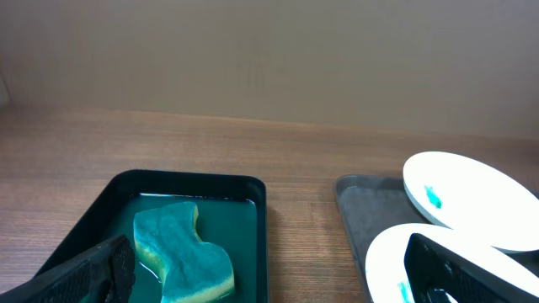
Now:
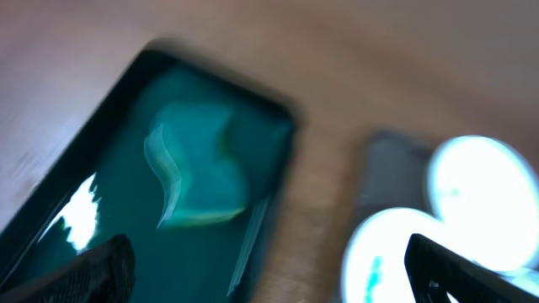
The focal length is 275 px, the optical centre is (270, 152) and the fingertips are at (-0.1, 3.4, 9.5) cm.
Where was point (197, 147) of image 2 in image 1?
[173, 235]
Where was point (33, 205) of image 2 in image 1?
out of view
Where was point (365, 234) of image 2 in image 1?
[372, 255]
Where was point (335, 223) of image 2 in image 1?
[341, 268]
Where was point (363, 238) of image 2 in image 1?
[372, 259]
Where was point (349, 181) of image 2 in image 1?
[335, 230]
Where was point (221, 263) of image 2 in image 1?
out of view
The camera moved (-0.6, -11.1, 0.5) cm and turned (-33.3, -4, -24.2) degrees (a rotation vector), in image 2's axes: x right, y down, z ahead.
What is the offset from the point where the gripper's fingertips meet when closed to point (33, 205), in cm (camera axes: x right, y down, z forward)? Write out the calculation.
In image 1: out of view, so can't triangulate
Depth ≈ 20.3 cm
Right of the camera ≈ -17.8 cm
Down from the camera ≈ 4.0 cm
From the fingertips = (right, down, depth) − fingertips = (-17.8, 4.0, 20.3) − (-0.1, 3.4, 9.5) = (-17.7, 0.6, 10.8) cm
Would closing now pinch that exact spot? no
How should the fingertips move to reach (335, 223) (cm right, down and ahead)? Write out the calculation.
In image 1: (341, 268)
Lens distortion: small
Corrected for the turn = (341, 268) rotated by (33.3, 4, 24.2) degrees = (337, 128)
Shift in y = 128 − 223 = -95 px
Pixels from centre = 128 − 152 = -24 px
Depth = (focal length × move down − pixels from centre × move ahead) / shift = (275 × (-11.1) − (-24) × 0.5) / (-95) = (-3052.5 − (-12)) / (-95) = -3040.5 / (-95) = 32.0 cm
Right of the camera = (x − centre x) × depth / focal length = (335 − 270) × 32.0 / 275 = 7.6 cm
Down from the camera = (y − centre y) × depth / focal length = (223 − 152) × 32.0 / 275 = 8.3 cm
From the fingertips = (right, down, depth) − fingertips = (7.6, 8.3, 32.0) − (-0.1, 3.4, 9.5) = (7.7, 4.9, 22.5) cm
Would closing now pinch that exact spot? no
